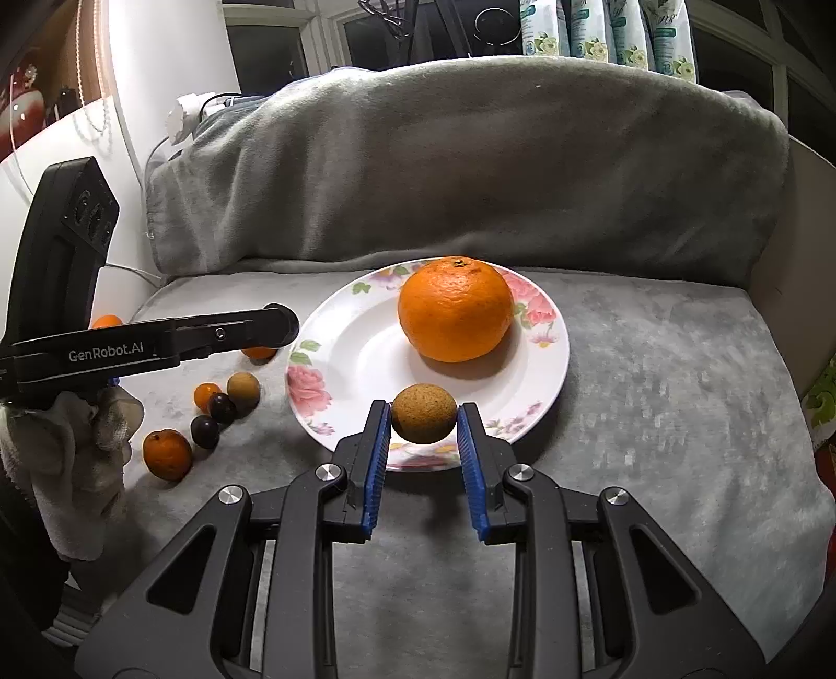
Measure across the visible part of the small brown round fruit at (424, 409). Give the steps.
Actual size ≈ 2.3 cm
Edges: (424, 384), (424, 444)
Size in pixels = 444 − 384 = 60 px
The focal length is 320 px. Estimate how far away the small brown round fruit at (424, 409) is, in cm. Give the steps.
Depth = focal length × actual size / size in pixels = 320 × 2.3 / 60 = 12.3 cm
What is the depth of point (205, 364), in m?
0.263
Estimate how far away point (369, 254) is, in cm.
33.7
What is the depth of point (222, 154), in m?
0.271
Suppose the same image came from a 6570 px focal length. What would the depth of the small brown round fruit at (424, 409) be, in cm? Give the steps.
Depth = focal length × actual size / size in pixels = 6570 × 2.3 / 60 = 251.8 cm
